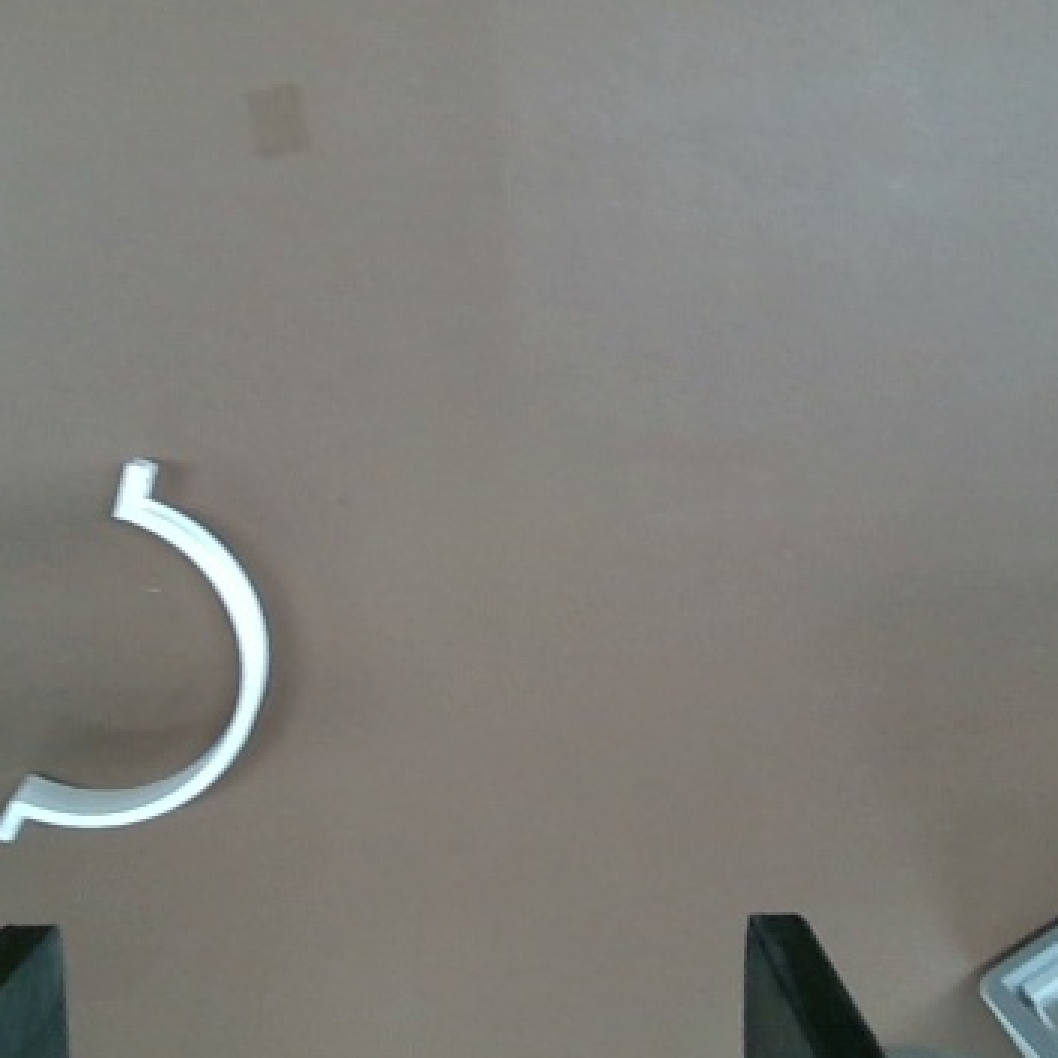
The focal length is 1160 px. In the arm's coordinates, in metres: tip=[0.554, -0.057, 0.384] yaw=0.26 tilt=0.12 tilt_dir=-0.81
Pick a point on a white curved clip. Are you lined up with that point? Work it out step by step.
White curved clip: pixel (46, 802)
Where the gripper would land: (414, 481)
Gap right in the picture ≈ -0.181 m
Gap up in the picture ≈ -0.147 m
Picture right, in the arm's axes = (cos(yaw), sin(yaw)) = (cos(0.26), sin(0.26)) = (0.966, 0.257)
Picture up, in the arm's axes = (-sin(yaw), cos(yaw)) = (-0.257, 0.966)
Move = gap right * picture right + gap up * picture up = -0.181 * (0.966, 0.257) + (-0.147) * (-0.257, 0.966) = (-0.137, -0.189) m
New position = tip + move = (0.554, -0.057) + (-0.137, -0.189) = (0.417, -0.246) m
Length of the move = sqrt((-0.137)^2 + (-0.189)^2) = 0.233 m
Lined up (within 0.02 m)? 0.233 >= 0.02, so no
